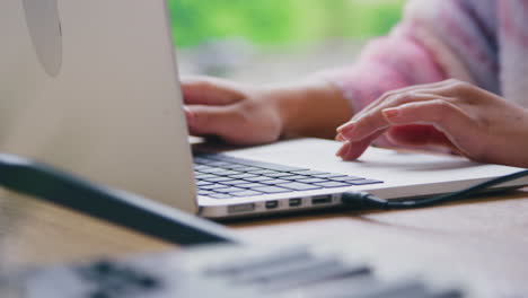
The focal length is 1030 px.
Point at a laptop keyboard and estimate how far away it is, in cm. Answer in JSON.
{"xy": [262, 178], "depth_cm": 66.4}
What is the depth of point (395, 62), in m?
0.98
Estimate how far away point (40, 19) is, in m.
0.65
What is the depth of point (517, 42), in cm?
95.2
